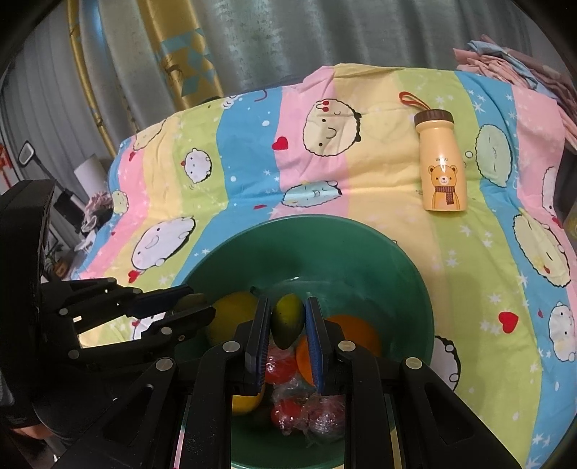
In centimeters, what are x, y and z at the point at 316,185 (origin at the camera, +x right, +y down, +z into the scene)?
(5.1, -10.6, 37.2)

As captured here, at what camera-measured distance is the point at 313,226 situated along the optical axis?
0.202 m

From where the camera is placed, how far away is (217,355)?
71mm

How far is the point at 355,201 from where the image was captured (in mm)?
329

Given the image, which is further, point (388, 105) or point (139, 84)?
point (139, 84)

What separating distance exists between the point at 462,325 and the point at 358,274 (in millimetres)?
121

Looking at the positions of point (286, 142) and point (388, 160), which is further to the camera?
point (286, 142)

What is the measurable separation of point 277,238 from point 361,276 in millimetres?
88

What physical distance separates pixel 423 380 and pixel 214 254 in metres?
0.197

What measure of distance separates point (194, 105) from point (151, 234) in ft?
1.934

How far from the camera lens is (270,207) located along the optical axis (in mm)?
377

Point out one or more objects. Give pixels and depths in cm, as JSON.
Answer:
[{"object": "green bowl", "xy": [324, 252], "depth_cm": 21.1}, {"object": "yellow bear bottle", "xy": [441, 169], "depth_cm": 22.1}, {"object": "yellow lemon", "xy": [230, 318], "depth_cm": 18.3}]

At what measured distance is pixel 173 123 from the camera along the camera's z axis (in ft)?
1.353

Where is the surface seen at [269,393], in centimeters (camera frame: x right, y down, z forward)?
(-1.4, 12.0, 15.4)

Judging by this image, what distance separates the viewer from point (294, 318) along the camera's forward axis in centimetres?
10.8

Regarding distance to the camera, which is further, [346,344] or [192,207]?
[192,207]

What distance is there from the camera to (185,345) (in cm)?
17.5

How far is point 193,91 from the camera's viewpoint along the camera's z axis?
64.9 cm
